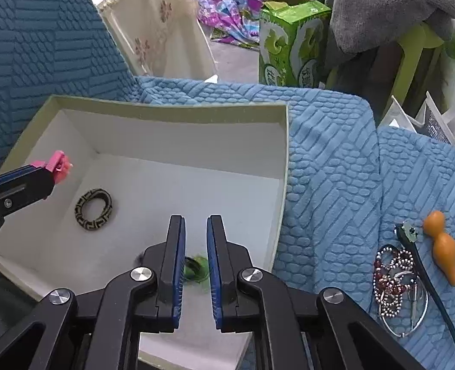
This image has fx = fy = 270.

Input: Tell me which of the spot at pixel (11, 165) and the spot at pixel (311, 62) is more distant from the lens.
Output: the spot at pixel (311, 62)
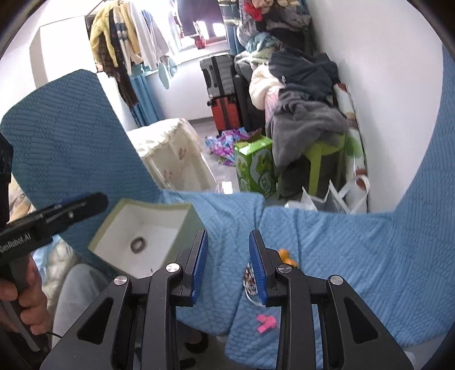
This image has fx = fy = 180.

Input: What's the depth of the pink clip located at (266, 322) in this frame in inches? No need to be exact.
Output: 9 inches
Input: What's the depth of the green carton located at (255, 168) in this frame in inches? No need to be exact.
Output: 32 inches
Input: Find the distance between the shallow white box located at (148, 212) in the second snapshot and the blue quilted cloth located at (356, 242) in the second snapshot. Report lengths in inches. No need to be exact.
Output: 20 inches
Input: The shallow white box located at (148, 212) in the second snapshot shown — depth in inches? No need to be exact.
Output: 16 inches
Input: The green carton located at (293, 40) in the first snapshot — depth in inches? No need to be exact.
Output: 22 inches
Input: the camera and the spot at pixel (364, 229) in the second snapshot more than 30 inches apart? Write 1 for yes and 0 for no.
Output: 0
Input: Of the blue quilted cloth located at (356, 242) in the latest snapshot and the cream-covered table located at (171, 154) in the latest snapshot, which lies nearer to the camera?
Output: the blue quilted cloth
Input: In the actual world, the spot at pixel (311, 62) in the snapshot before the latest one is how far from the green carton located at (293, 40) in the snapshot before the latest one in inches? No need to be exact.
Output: 6 inches
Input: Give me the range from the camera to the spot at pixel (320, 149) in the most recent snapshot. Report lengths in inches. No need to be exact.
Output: 22 inches
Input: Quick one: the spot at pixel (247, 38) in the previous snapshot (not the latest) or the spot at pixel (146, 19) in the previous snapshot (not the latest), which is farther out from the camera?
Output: the spot at pixel (247, 38) in the previous snapshot (not the latest)
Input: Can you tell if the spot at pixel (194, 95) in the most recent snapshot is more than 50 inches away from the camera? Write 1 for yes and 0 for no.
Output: 1
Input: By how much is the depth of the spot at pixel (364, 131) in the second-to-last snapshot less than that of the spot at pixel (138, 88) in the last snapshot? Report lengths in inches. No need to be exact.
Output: 61 inches
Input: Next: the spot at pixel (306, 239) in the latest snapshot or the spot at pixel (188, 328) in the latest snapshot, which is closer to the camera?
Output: the spot at pixel (306, 239) in the latest snapshot
